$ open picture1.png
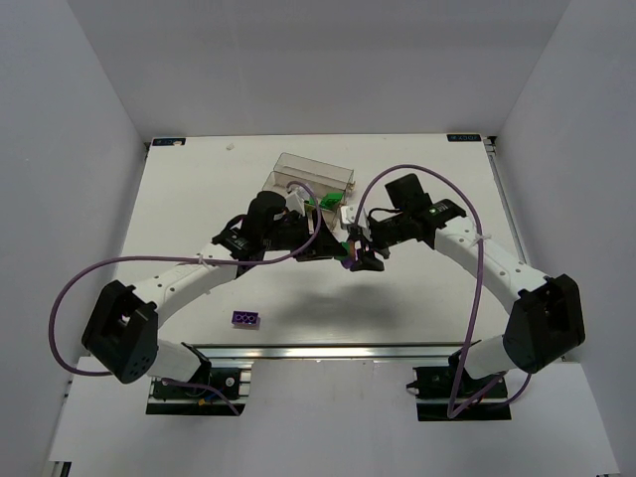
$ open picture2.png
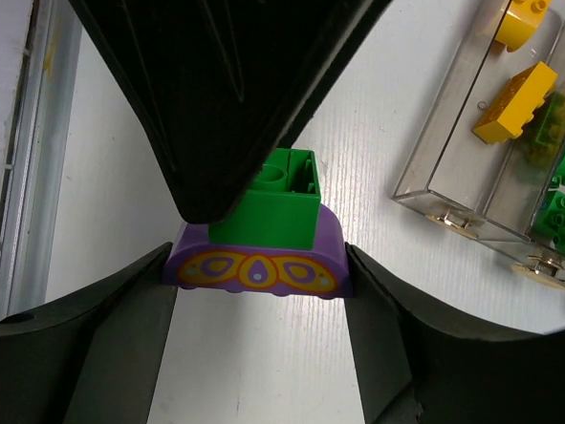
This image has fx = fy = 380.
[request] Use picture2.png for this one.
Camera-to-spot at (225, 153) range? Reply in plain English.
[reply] Somewhere near 85 mm.
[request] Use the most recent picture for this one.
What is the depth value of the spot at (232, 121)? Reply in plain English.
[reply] 81 mm from the camera.
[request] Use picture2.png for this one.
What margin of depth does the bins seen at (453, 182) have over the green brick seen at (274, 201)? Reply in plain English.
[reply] It's 216 mm deeper.
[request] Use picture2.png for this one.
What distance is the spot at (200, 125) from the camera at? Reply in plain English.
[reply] The depth is 83 mm.
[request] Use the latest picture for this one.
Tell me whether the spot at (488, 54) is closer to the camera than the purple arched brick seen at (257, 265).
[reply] Nope
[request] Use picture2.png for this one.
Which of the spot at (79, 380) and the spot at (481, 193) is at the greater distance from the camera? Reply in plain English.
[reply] I think the spot at (481, 193).
